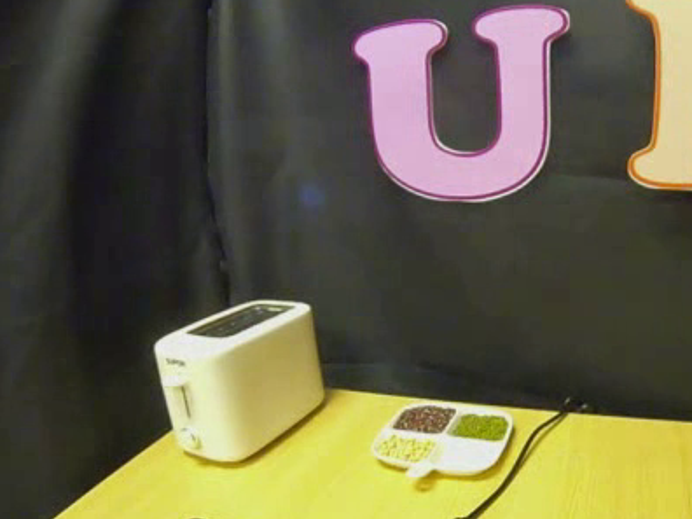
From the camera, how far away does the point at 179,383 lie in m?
0.628

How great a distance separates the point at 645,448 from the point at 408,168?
51.1cm

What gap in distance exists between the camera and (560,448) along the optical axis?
0.573 meters

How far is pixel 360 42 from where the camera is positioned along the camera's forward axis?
76.9 cm

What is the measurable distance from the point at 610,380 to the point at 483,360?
0.181 meters

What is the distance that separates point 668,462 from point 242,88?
88.3 cm

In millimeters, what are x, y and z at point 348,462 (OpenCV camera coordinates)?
(-6, 263, 617)

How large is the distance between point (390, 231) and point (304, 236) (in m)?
0.150

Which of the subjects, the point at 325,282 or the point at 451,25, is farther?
the point at 325,282

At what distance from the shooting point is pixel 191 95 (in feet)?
3.077

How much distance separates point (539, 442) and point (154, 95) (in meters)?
0.847

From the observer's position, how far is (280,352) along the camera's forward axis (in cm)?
71.8

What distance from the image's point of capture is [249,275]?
0.934 m

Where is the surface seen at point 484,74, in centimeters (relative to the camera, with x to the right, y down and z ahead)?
(15.6, -27.6, 67.5)

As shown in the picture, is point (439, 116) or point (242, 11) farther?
point (242, 11)

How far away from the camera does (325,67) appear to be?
80.8cm

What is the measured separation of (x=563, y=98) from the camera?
2.032 ft

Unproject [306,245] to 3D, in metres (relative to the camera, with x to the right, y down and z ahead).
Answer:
(-0.062, -0.026, 0.872)

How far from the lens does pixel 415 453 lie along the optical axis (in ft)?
1.932

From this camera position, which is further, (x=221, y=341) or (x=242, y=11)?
(x=242, y=11)

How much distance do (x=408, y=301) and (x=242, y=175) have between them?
371 millimetres
